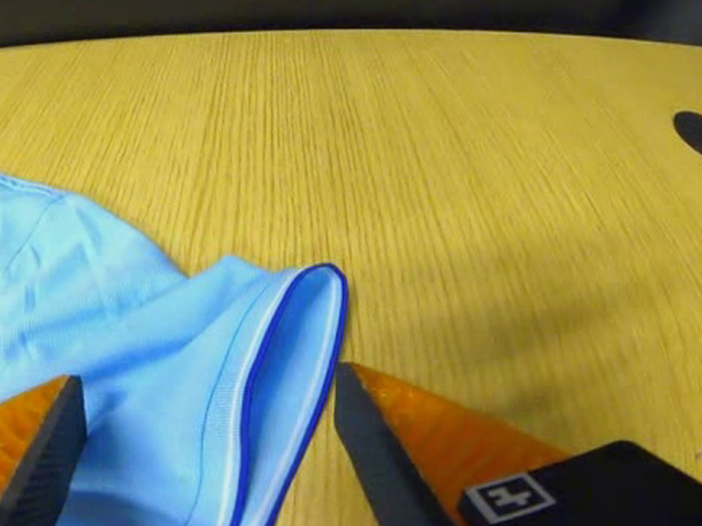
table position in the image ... column 544, row 237
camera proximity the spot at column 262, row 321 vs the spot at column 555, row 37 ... the spot at column 262, row 321
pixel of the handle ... no handle visible
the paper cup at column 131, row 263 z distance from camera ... can't see any paper cup
